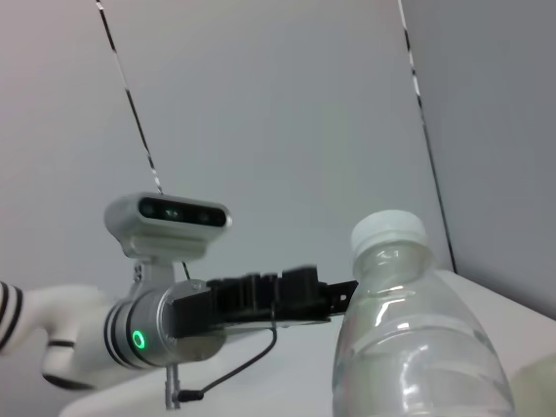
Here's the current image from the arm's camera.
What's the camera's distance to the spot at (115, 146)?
about 80.4 cm
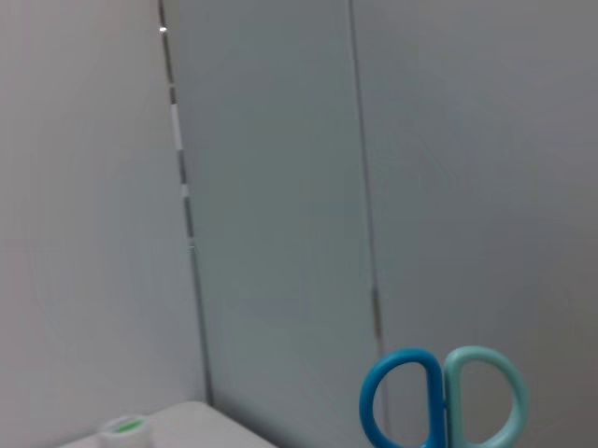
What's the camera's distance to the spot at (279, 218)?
about 65.1 cm
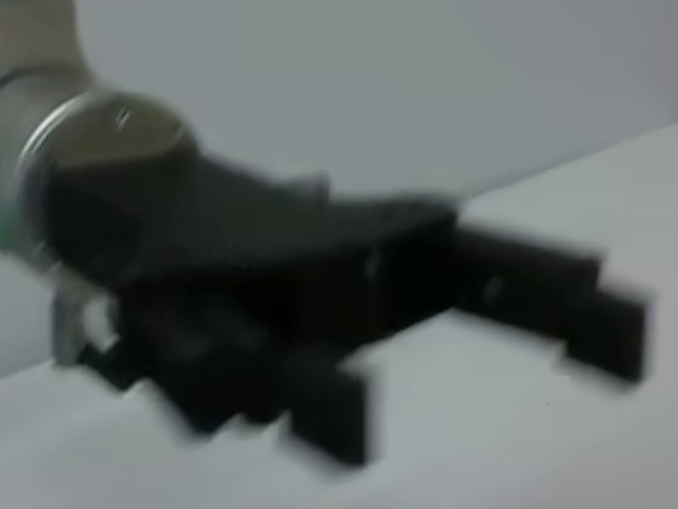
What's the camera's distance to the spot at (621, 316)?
about 36.0 cm
